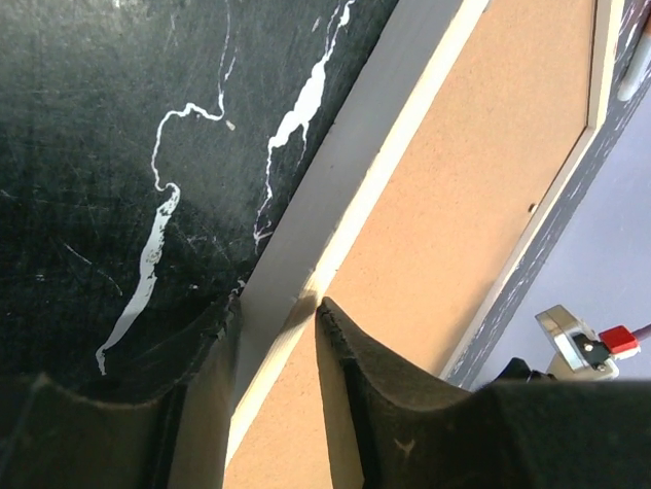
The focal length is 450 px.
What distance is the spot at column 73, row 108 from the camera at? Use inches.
3.2in
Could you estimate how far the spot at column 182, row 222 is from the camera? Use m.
0.115m
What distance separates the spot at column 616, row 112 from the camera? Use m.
0.578m
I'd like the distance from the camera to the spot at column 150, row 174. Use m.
0.101m
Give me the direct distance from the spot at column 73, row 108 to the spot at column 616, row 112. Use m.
0.655m
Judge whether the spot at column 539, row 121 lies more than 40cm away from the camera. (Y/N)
N
